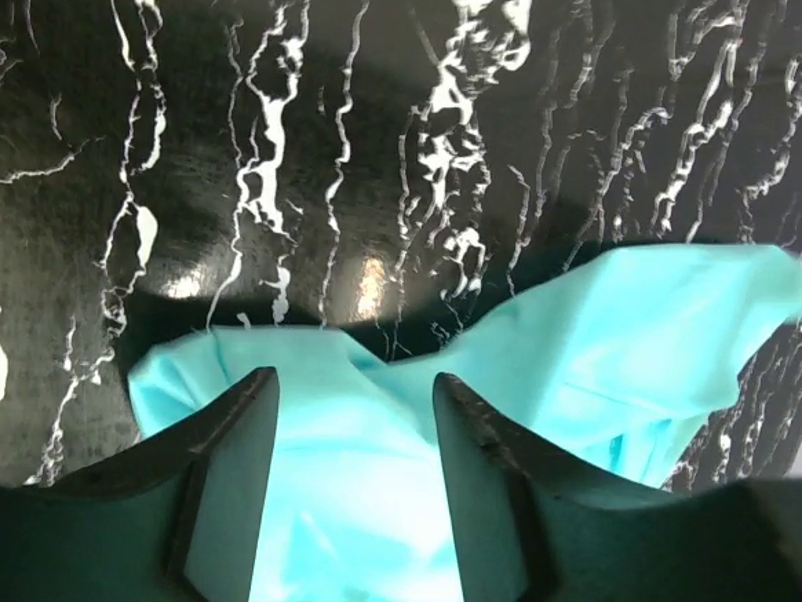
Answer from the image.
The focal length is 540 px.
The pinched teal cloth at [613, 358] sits 379 millimetres from the camera.
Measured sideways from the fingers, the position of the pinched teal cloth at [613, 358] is 179 millimetres to the right.
